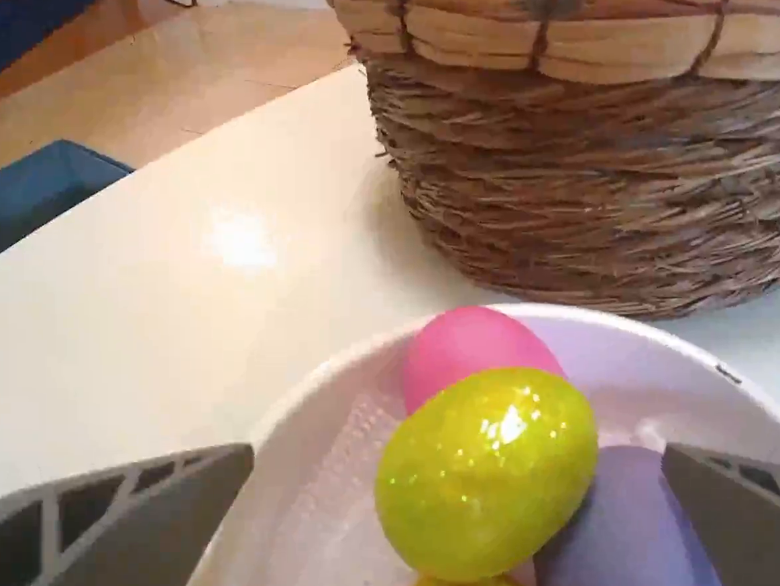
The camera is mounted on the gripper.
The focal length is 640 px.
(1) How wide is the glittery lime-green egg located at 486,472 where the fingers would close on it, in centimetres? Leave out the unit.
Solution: 4.4
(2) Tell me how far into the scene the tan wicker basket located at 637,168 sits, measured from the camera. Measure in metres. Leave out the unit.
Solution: 0.189
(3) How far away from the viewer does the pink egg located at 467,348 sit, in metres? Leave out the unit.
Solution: 0.149
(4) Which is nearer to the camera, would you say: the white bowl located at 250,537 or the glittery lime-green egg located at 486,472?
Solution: glittery lime-green egg
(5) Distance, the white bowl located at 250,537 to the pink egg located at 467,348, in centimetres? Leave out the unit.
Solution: 6.6
